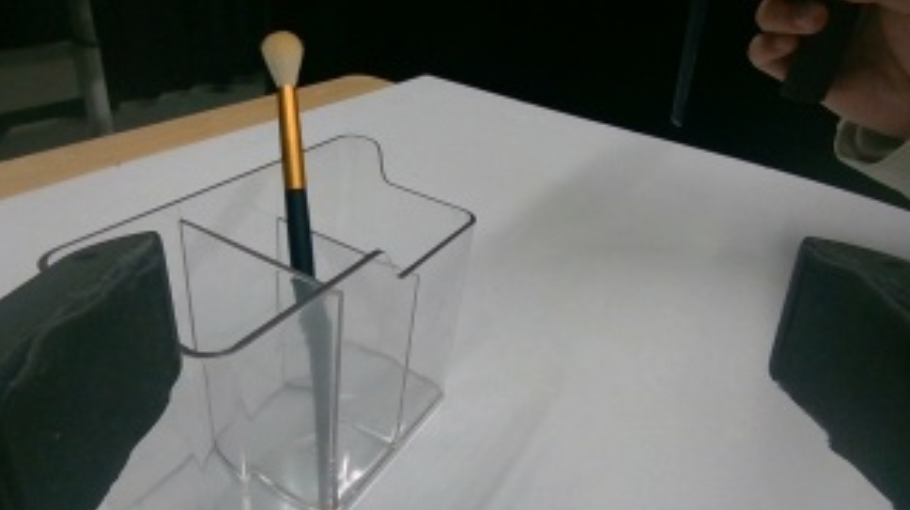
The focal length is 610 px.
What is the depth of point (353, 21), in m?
1.402
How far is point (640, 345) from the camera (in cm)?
31.7
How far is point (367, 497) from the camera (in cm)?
22.0
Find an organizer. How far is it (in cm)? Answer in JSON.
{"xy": [308, 387], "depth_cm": 15.7}
